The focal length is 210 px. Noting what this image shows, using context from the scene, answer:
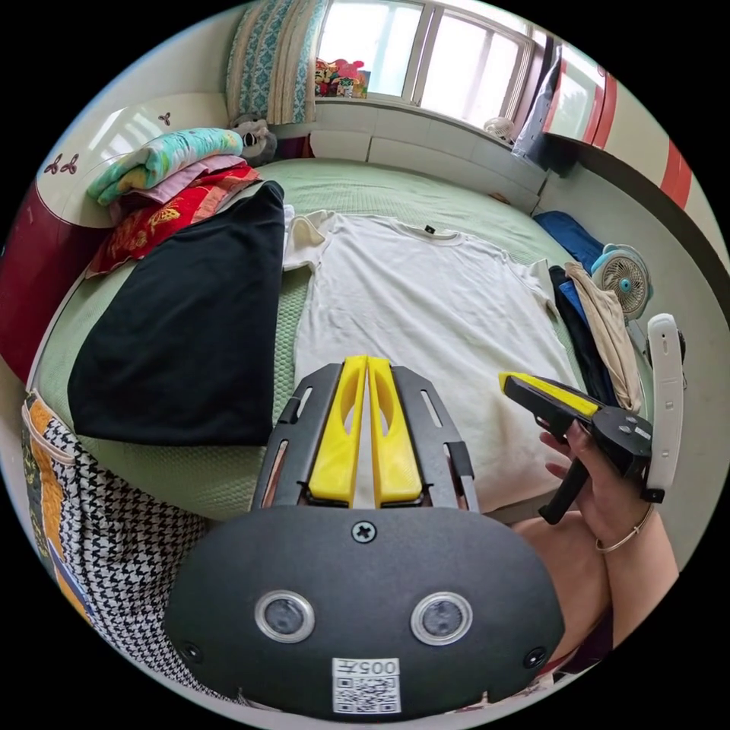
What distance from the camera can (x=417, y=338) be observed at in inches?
11.12

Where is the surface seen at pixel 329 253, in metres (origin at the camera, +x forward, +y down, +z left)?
(0.343, -0.204, 0.069)

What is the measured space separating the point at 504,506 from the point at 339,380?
13.15 inches

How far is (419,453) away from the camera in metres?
0.072

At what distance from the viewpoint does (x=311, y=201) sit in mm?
493

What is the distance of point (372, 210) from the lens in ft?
1.577

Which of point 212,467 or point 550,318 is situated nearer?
point 212,467

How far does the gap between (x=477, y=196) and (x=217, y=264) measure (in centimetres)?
144.2

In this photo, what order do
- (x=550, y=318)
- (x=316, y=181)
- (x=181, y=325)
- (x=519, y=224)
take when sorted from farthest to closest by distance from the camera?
(x=519, y=224), (x=316, y=181), (x=550, y=318), (x=181, y=325)

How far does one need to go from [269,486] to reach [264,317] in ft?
0.633

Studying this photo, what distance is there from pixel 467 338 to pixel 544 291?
1.178 feet

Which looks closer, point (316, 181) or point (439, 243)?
point (439, 243)

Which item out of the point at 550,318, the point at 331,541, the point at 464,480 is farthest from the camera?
the point at 550,318

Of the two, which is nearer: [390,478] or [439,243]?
[390,478]

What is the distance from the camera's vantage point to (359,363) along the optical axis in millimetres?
119

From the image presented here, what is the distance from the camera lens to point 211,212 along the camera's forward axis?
396mm

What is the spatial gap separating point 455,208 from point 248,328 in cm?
89.1

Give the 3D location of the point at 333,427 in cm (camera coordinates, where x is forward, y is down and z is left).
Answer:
(8.1, 2.3, 1.4)

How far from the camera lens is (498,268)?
1.390 feet

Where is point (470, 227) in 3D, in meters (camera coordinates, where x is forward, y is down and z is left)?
(0.542, -0.445, -0.321)

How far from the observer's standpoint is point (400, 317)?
295 mm

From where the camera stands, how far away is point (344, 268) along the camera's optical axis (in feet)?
1.073

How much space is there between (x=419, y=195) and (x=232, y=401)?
3.174 feet
